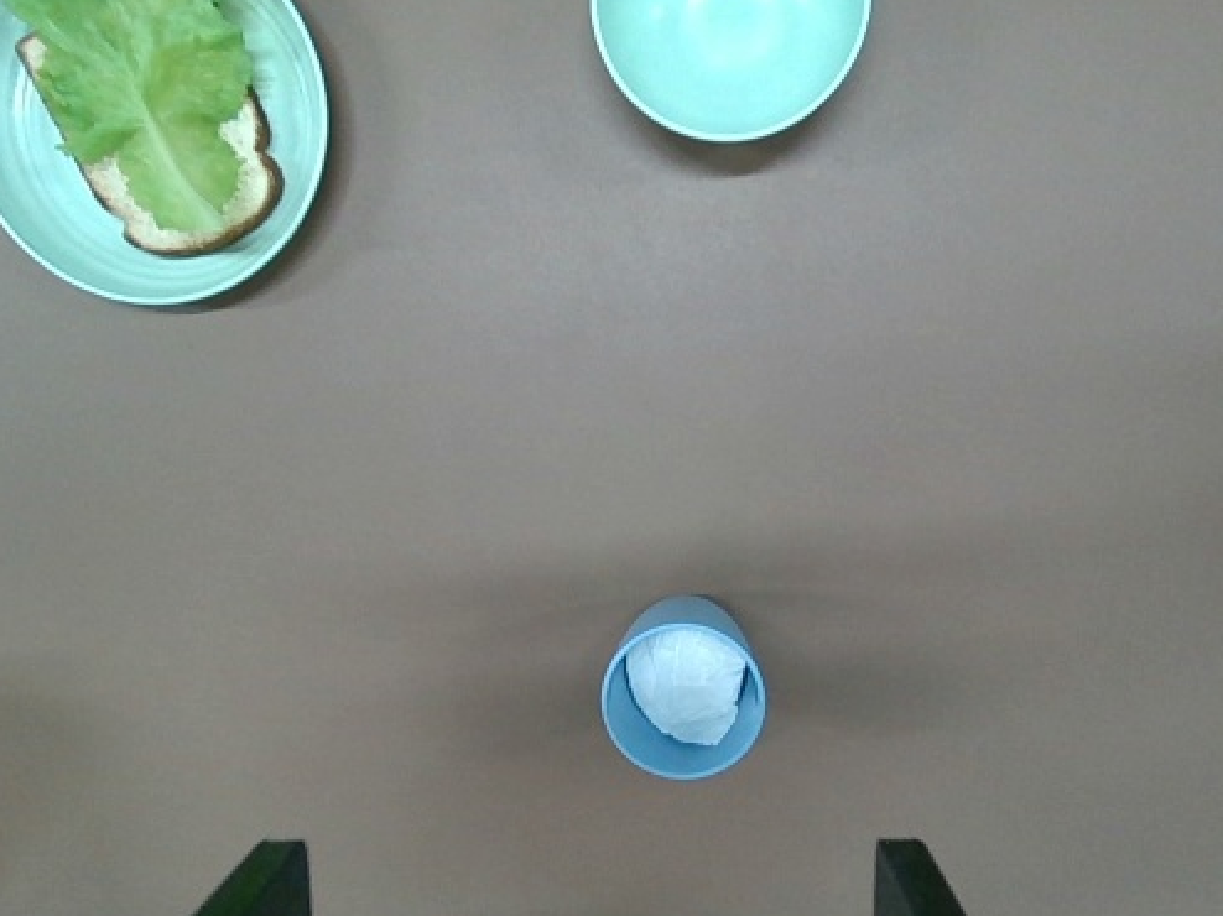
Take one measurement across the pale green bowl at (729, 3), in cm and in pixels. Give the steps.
Physical span ≈ 13.4 cm
Opposite edges: (592, 17), (867, 17)
Apparent span = 867 − 592 = 275 px
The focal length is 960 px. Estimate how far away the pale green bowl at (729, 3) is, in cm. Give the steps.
Depth = focal length × physical span / apparent span = 960 × 13.4 / 275 = 46.8 cm
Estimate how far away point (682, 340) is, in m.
0.530
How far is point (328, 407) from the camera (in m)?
0.542
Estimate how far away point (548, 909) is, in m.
0.589
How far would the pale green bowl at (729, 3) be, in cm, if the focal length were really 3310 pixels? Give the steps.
Depth = focal length × physical span / apparent span = 3310 × 13.4 / 275 = 161.3 cm
